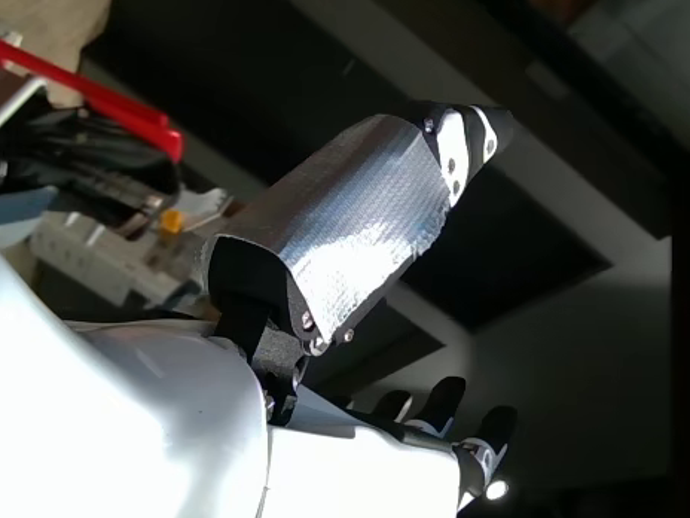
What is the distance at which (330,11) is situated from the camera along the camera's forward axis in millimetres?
2237

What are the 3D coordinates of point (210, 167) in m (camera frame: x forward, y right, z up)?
(3.127, -0.701, 0.481)

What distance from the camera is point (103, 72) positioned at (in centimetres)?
306.4

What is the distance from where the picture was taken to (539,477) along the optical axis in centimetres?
399.3

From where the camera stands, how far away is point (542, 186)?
2.312m

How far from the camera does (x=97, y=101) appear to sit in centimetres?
124.4

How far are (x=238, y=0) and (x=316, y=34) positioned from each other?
1.256 ft

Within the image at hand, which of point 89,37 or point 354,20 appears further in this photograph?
point 89,37

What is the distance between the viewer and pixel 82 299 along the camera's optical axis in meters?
4.791

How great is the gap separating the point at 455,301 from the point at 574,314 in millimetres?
658

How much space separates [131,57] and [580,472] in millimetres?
3640

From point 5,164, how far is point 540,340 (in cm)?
254.5

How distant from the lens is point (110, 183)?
1357 millimetres

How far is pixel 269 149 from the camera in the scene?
316.4 centimetres

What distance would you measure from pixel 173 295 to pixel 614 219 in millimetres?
3149

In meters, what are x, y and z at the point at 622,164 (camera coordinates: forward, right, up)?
(2.245, 1.108, 0.378)

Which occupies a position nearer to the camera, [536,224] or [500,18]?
[500,18]

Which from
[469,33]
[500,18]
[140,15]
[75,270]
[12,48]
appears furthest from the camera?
[75,270]

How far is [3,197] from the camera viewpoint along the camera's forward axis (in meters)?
1.333

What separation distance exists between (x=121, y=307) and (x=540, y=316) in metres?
3.177

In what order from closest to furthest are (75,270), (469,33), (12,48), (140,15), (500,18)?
(500,18), (12,48), (469,33), (140,15), (75,270)

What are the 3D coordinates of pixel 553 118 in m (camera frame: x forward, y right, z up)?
(2.207, 0.813, 0.547)

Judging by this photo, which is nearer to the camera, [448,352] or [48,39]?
[48,39]
